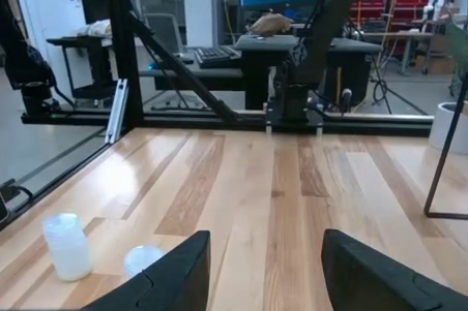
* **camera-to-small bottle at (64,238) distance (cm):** 30.5
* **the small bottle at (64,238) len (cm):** 6.6
